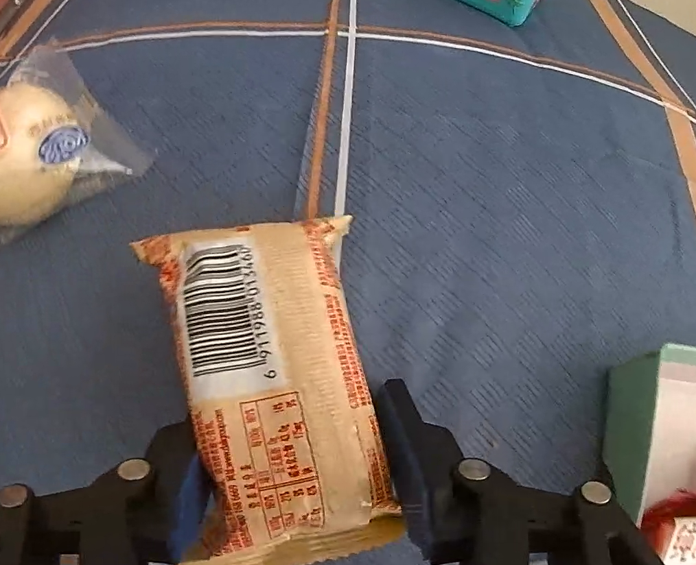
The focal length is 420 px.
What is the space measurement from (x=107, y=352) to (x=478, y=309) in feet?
0.41

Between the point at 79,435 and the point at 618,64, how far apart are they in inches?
13.40

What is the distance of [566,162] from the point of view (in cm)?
16.5

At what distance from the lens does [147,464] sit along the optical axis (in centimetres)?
7.4

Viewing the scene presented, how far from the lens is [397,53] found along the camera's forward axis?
0.18 m

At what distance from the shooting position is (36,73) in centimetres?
11.7

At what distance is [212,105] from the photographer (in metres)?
0.16

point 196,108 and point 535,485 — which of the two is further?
point 196,108

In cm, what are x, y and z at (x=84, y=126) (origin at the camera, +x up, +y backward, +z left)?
(5.6, -12.0, 9.1)

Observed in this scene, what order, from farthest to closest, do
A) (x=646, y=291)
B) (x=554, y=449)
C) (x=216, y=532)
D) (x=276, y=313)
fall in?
(x=646, y=291) → (x=554, y=449) → (x=276, y=313) → (x=216, y=532)

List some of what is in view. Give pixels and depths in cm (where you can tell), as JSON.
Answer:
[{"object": "open green box", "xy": [635, 413], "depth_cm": 11.1}, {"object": "beige packet", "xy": [271, 379], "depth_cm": 9.6}, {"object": "clear-wrapped pale bun", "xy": [17, 160]}]

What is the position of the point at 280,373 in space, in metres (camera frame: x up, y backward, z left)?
(-0.021, -0.097, 0.016)

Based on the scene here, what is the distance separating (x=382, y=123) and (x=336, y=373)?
0.11 metres

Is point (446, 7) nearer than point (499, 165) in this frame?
No

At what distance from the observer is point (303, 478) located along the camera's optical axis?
0.09m

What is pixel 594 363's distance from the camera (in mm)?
136

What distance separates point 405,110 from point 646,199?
0.13m

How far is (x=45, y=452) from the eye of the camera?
108 mm
